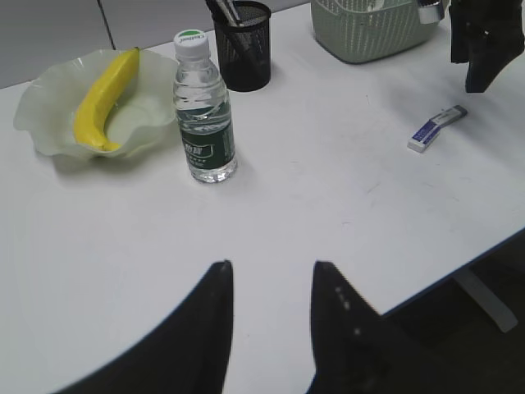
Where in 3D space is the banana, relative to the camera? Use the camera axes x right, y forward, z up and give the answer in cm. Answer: (-21.7, 52.4, 9.2)
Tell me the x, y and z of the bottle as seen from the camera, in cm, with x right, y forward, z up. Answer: (-6.0, 39.9, 8.3)
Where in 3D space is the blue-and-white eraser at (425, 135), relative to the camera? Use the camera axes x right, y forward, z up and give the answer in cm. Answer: (20.4, 50.9, 5.8)
